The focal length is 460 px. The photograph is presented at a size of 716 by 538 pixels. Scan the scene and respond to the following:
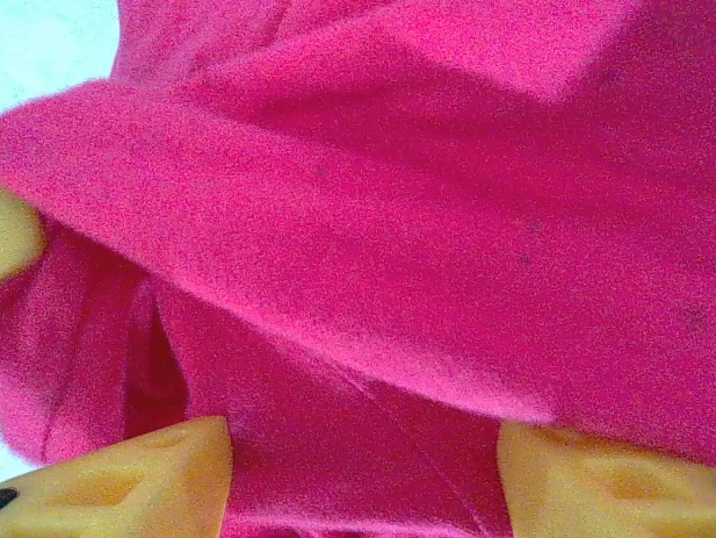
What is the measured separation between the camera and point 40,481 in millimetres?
66

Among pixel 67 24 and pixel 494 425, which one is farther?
pixel 67 24

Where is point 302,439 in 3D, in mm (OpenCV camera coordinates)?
(-12, 37, 98)

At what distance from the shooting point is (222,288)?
7.9 cm

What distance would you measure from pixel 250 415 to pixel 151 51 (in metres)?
0.13

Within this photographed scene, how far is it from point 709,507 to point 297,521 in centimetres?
7.1

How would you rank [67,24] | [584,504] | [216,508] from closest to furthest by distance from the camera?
1. [584,504]
2. [216,508]
3. [67,24]

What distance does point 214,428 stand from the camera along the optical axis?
85mm

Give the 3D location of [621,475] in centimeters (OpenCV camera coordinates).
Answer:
(4.1, 3.2, 7.0)

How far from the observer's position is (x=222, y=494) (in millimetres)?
90

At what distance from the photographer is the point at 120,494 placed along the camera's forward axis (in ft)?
0.24

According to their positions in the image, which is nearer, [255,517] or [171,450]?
[171,450]

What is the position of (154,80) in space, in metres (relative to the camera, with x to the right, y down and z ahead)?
(-0.066, -0.061, 0.147)

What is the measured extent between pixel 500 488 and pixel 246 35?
0.13 m

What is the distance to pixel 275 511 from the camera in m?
0.09

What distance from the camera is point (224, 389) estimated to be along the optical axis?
9.8cm

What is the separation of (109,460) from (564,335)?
7.7 centimetres

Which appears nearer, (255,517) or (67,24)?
(255,517)

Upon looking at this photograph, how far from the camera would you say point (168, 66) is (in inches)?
5.65

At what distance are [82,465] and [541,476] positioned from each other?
7.2cm

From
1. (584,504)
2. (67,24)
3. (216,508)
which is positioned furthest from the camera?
(67,24)

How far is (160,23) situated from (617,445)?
0.571ft

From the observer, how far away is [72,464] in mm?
71
